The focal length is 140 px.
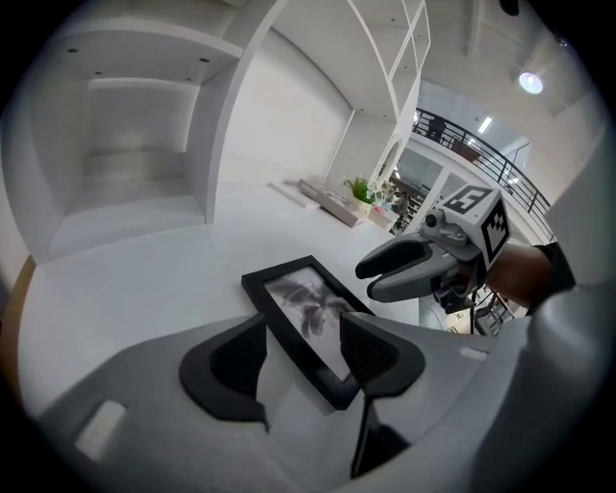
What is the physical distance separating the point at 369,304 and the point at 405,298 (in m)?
0.09

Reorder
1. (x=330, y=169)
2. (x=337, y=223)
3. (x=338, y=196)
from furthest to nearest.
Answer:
(x=330, y=169) > (x=338, y=196) > (x=337, y=223)

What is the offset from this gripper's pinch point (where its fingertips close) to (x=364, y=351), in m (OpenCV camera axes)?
(0.022, 0.003, -0.047)

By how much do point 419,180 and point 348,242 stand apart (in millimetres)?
4920

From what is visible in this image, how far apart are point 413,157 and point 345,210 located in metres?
4.76

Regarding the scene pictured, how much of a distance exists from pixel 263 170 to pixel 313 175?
1.034 feet

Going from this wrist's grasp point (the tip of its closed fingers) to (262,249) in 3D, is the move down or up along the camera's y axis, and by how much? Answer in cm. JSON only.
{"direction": "up", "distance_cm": 4.5}

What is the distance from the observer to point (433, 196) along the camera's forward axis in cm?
293.9

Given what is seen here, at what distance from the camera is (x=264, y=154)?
452 millimetres

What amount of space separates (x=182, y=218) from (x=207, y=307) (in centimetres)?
15.8

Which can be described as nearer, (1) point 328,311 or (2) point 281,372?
(2) point 281,372

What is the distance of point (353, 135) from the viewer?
2.132ft

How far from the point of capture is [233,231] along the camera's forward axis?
227 millimetres

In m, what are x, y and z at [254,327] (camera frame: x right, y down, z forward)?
(-0.030, 0.048, 0.074)

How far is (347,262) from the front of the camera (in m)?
0.29

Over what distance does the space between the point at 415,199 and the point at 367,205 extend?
459.1 centimetres

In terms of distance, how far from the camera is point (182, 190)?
0.24 metres

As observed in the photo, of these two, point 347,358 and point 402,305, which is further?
point 402,305

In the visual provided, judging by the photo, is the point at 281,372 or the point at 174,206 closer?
the point at 281,372

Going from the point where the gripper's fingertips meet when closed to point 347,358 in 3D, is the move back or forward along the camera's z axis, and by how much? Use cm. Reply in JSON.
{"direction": "back", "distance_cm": 3.2}

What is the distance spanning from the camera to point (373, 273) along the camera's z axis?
191mm

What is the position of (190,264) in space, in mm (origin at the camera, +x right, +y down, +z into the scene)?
(-140, 23, 144)

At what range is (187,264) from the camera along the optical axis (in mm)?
143

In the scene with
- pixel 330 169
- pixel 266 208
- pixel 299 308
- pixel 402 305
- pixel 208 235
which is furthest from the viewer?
pixel 330 169

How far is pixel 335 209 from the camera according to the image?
1.626 ft

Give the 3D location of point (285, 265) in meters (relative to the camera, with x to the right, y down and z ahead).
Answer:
(-0.029, 0.027, 0.190)

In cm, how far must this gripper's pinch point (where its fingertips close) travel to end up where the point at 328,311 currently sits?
5.5
